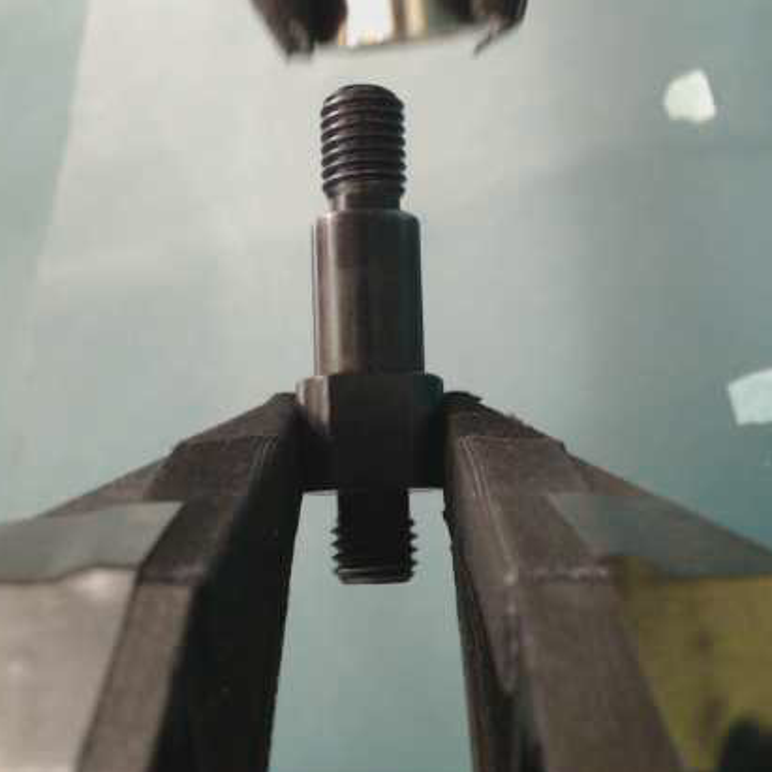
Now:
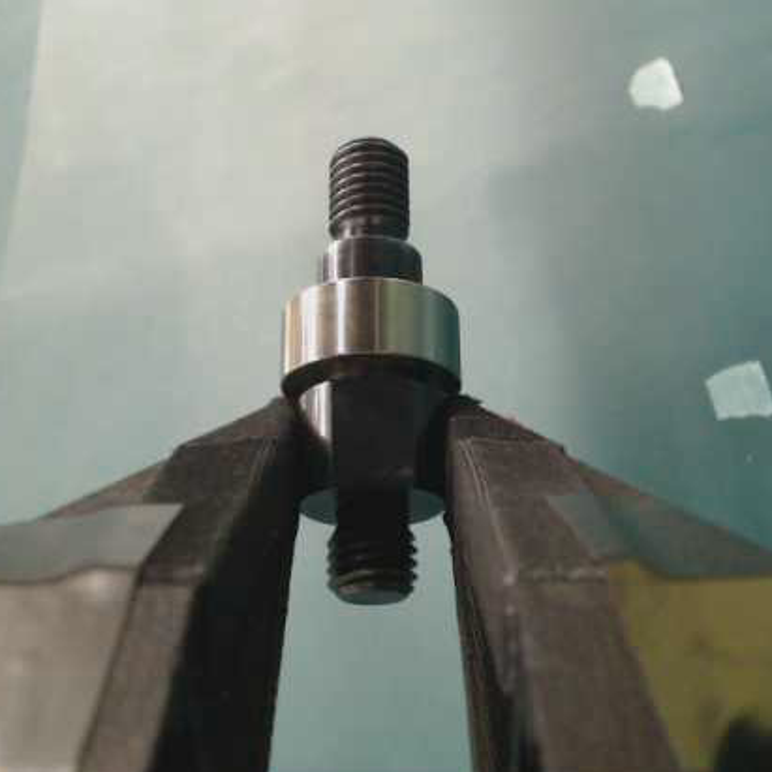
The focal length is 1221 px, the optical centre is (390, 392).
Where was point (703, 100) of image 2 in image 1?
[739, 114]
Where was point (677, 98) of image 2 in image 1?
[711, 111]
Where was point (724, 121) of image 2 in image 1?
[756, 134]
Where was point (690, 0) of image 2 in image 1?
[728, 16]
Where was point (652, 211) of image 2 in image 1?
[682, 219]
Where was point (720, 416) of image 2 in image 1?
[740, 421]
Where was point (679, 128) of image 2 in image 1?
[714, 141]
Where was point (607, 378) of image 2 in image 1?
[631, 380]
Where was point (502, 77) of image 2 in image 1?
[540, 84]
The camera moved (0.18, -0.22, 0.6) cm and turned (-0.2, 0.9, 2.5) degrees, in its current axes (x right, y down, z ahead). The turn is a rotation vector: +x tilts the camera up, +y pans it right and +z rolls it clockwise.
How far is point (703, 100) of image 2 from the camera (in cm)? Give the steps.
Same point in image 1: (739, 114)
Lens distortion: small
Corrected for the turn = (739, 114) rotated by (0.2, -0.9, -2.5) degrees = (706, 96)
Parallax in y = 96 − 100 = -4 px, too small to triangulate
Estimated depth ≈ 23.5 cm
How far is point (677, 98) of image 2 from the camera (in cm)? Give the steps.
Same point in image 1: (711, 111)
Lens distortion: small
Corrected for the turn = (711, 111) rotated by (0.2, -0.9, -2.5) degrees = (678, 94)
Parallax in y = 94 − 98 = -4 px, too small to triangulate
Estimated depth ≈ 23.8 cm
